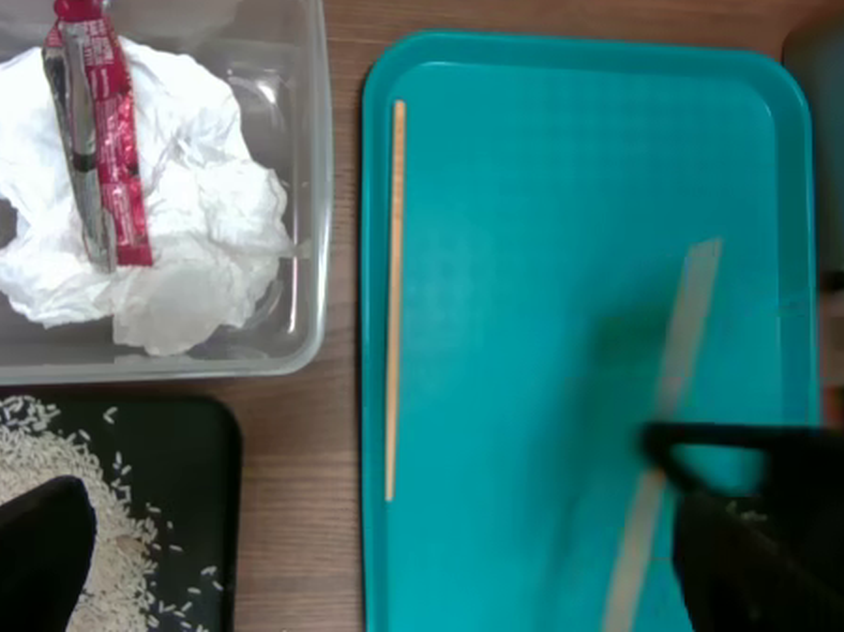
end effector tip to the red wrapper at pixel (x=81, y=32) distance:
24.3 cm
